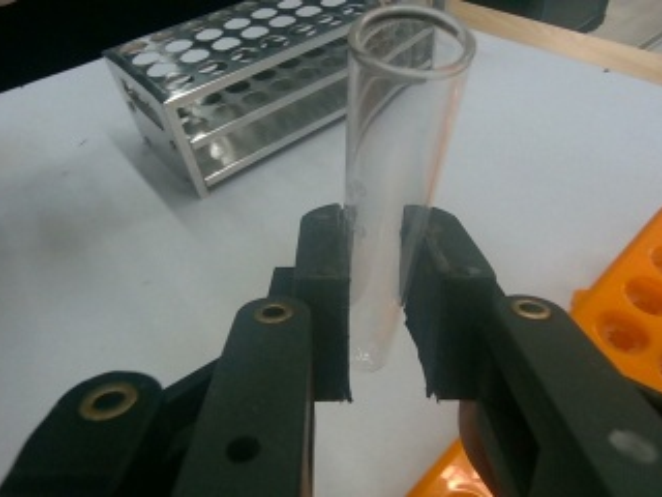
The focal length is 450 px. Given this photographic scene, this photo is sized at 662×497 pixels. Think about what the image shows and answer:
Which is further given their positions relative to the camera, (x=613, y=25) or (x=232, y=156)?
(x=613, y=25)

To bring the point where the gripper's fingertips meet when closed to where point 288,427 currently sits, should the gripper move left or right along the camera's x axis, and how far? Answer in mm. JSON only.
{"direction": "left", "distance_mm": 17}

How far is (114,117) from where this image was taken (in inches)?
15.47

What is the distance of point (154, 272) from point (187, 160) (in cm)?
7.3

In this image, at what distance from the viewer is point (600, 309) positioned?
16.4 centimetres

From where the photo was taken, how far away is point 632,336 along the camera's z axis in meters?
0.158

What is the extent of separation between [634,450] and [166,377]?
21.1 centimetres

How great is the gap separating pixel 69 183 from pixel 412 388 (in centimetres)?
28.8

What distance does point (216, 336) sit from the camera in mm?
232

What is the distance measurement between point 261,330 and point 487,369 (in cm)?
3.9

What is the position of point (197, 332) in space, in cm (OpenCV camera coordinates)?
(-6.9, 4.4, 23.6)

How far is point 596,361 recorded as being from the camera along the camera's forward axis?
0.198 ft

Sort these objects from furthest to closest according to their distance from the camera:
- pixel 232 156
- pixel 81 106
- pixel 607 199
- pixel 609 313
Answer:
pixel 81 106 > pixel 232 156 > pixel 607 199 > pixel 609 313

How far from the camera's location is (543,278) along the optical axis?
9.26 inches

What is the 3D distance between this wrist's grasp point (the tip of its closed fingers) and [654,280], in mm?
127

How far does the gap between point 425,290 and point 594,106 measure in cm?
33.4

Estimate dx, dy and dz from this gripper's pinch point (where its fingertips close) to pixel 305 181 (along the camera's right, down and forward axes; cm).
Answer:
(-2.9, -5.3, 19.8)

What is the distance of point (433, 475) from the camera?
0.135m

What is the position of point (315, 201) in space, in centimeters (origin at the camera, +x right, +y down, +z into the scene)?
(-1.0, -3.0, 29.5)

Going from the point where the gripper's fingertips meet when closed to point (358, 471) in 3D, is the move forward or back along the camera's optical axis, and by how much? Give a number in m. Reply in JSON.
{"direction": "forward", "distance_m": 0.069}

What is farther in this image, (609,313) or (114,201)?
(114,201)

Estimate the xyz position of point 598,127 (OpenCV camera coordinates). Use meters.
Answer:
(0.195, -0.088, 0.320)

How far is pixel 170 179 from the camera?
0.326m

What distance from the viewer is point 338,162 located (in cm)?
32.1

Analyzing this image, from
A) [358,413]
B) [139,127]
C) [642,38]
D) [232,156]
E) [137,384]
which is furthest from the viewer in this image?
[642,38]

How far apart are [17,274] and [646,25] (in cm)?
249.4

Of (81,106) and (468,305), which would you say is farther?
(81,106)
